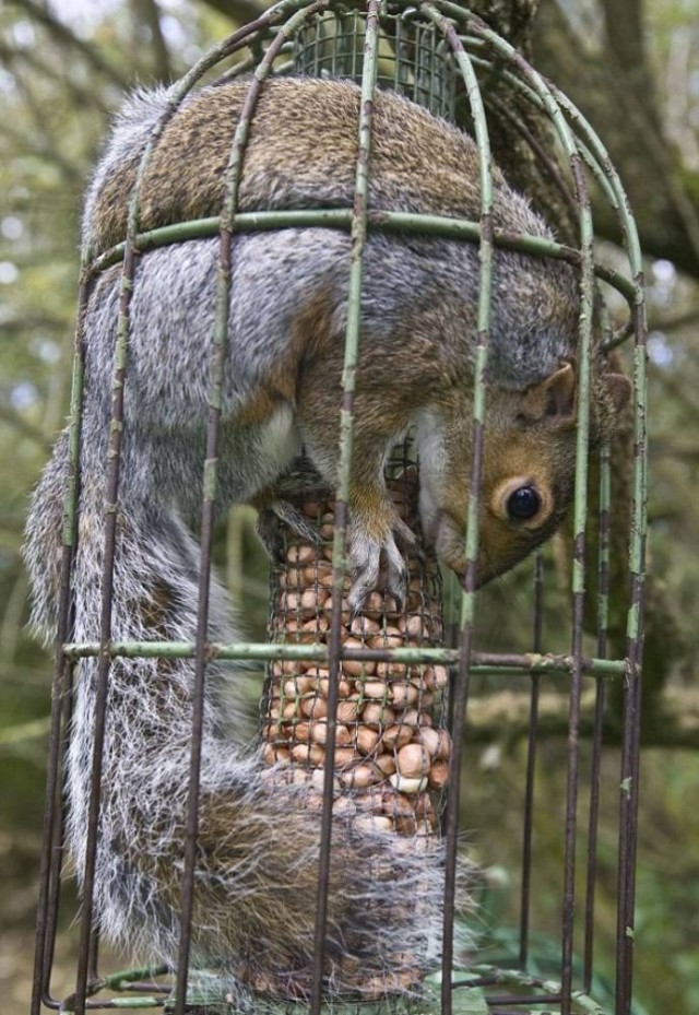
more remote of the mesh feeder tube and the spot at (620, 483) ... spot at (620, 483)
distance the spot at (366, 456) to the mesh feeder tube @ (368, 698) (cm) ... 7.5
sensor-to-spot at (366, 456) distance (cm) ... 56.5
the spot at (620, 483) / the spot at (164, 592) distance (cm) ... 20.2
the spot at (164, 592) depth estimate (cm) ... 58.5
